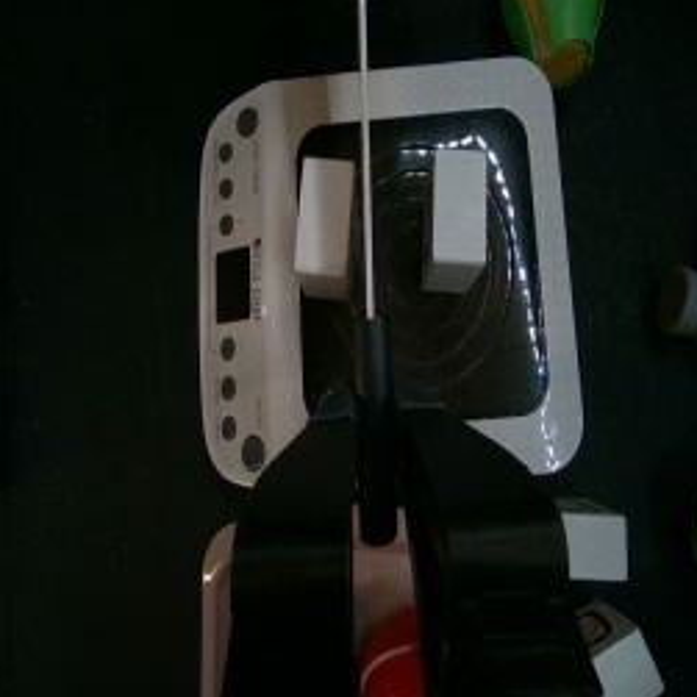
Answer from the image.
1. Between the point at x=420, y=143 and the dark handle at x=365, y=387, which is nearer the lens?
the dark handle at x=365, y=387
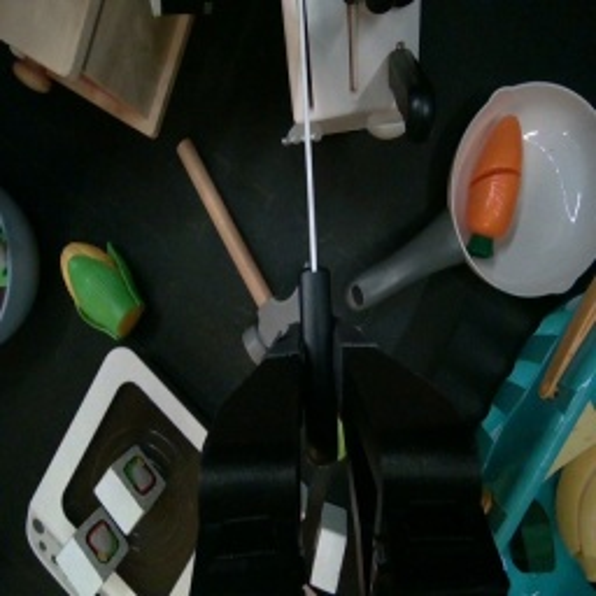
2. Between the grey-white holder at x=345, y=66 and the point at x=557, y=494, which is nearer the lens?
the grey-white holder at x=345, y=66
